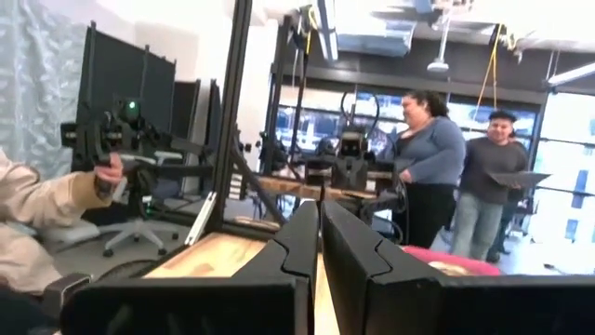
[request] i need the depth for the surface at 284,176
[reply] 213.0 cm
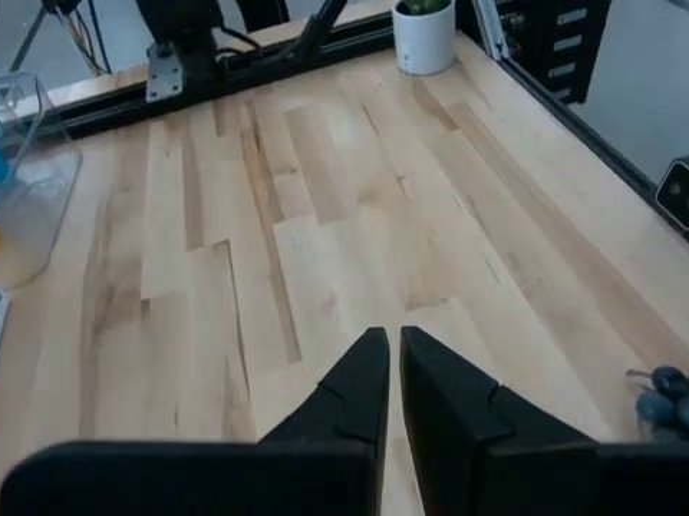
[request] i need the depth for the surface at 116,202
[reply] 52.1 cm
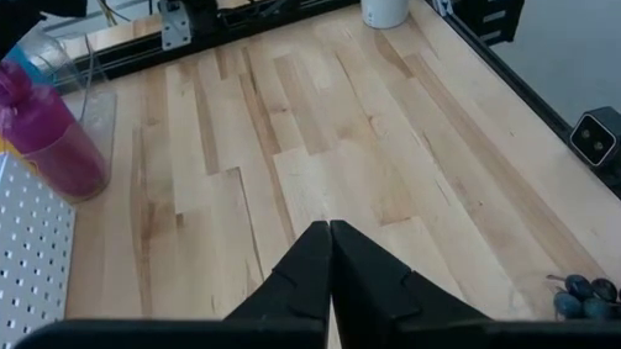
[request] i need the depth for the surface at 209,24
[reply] 66.1 cm
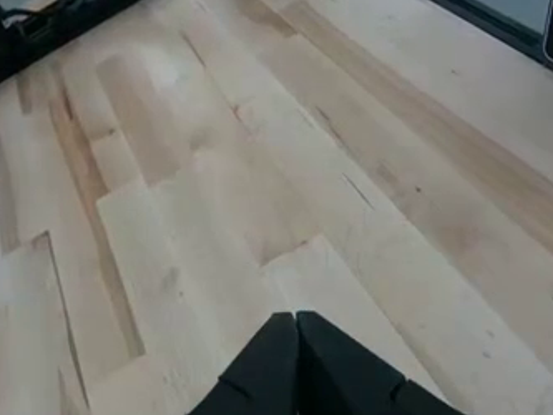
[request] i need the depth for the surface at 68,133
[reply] 49.5 cm
